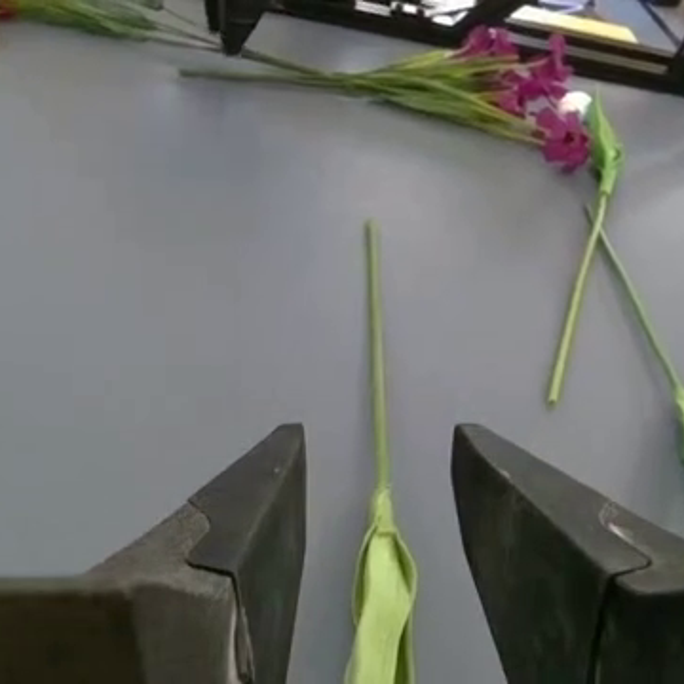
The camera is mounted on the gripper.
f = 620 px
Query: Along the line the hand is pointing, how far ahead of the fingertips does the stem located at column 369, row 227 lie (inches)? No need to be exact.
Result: 11
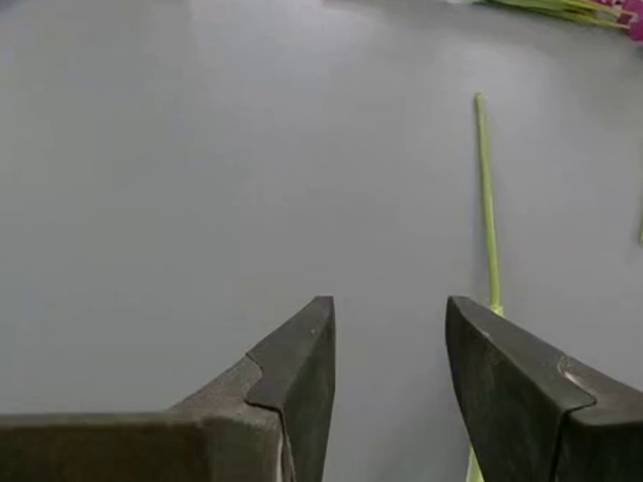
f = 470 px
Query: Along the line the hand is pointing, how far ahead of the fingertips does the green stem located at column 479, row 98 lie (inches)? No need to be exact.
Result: 10
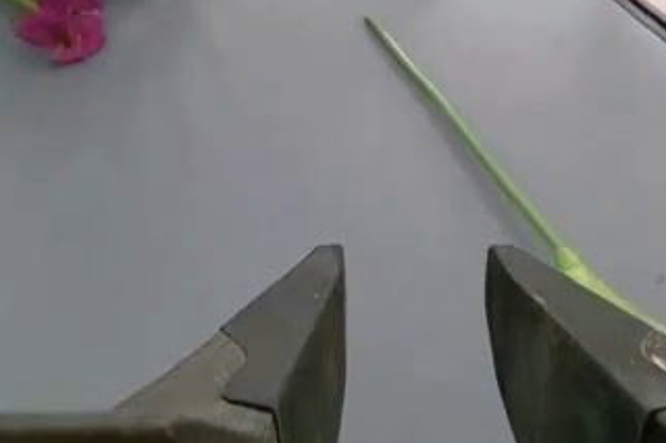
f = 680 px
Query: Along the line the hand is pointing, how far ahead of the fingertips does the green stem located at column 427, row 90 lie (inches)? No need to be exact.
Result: 8
